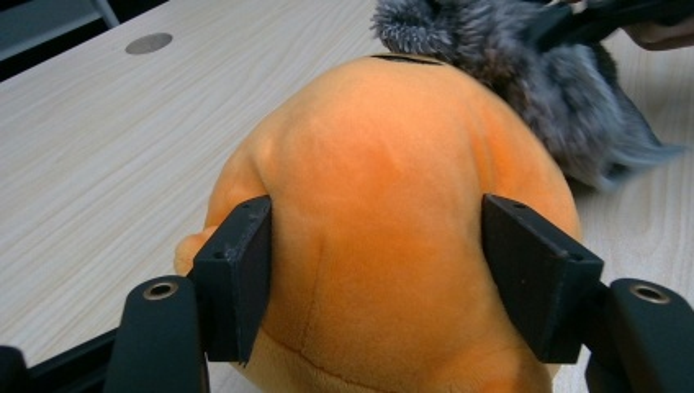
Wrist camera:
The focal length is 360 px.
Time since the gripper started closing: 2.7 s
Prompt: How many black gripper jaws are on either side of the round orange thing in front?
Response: Two jaws

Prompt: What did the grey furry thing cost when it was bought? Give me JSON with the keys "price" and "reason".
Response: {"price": null, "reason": "I can't tell the price from a photo."}

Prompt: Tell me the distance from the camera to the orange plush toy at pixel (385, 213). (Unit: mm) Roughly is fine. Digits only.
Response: 80

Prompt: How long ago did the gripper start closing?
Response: The gripper started closing 2.7 s ago.

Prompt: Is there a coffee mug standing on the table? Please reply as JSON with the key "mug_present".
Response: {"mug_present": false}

